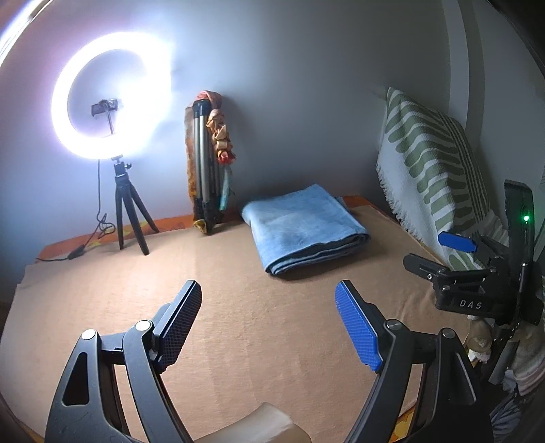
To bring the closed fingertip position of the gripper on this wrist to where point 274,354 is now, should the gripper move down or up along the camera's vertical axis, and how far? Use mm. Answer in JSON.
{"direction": "down", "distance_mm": 131}

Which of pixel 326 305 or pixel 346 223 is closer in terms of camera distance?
pixel 326 305

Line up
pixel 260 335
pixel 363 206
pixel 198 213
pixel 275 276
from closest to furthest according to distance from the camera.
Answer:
pixel 260 335, pixel 275 276, pixel 198 213, pixel 363 206

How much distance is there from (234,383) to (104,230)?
1.705 feet

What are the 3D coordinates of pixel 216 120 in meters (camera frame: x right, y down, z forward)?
(-0.107, -0.214, 0.380)

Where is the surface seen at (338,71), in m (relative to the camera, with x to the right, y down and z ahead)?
(0.180, -0.404, 0.419)

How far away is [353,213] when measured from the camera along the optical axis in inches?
22.10

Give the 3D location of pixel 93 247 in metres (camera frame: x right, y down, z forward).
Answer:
(-0.454, 0.056, 0.401)

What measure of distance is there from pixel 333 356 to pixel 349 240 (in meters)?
0.22

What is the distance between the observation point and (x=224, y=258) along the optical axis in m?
0.40

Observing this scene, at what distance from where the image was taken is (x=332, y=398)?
17.5 cm

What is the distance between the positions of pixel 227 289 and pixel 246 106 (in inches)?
15.75

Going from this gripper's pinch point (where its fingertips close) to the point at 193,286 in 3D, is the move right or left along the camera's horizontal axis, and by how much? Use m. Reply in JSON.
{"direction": "left", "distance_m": 0.039}

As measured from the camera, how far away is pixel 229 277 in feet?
1.17

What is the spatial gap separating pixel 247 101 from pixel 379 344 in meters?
0.51

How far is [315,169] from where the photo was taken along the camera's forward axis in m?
0.56

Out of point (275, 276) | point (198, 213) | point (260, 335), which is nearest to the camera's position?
point (260, 335)

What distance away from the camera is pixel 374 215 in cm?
56.9

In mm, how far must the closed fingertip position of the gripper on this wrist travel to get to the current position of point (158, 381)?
93

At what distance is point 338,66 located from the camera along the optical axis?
411mm

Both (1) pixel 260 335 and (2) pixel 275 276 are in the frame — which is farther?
(2) pixel 275 276

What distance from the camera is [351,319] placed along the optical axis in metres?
0.09

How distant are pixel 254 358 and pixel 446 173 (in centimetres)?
59.7

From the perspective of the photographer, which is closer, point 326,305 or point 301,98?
point 326,305

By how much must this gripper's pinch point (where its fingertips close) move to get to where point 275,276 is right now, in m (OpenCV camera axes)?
(0.010, 0.054, 0.229)

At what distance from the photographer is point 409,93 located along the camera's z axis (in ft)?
1.53

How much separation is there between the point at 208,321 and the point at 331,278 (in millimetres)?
219
